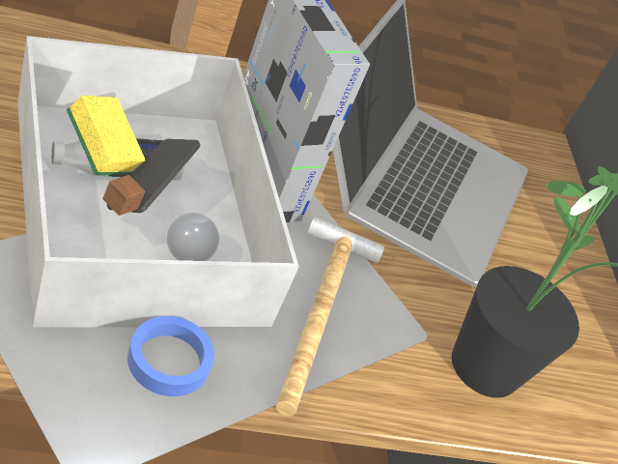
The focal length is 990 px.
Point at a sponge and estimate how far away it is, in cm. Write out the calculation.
Position in the image: (105, 134)
Endpoints: (82, 144), (129, 124)
Size in the image = √((129 - 82)² + (144 - 124)²) = 51 px
True size ≈ 7.1 cm
Distance from the camera = focal length · true size / size in the image = 990 · 7.1 / 51 = 137.8 cm
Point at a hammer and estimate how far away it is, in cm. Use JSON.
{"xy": [323, 304], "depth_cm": 129.7}
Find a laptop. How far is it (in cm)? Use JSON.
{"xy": [419, 166], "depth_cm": 158.7}
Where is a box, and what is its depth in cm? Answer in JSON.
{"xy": [301, 93], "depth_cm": 128.5}
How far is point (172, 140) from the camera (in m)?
1.349
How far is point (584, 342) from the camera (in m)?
1.443
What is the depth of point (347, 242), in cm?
139.3
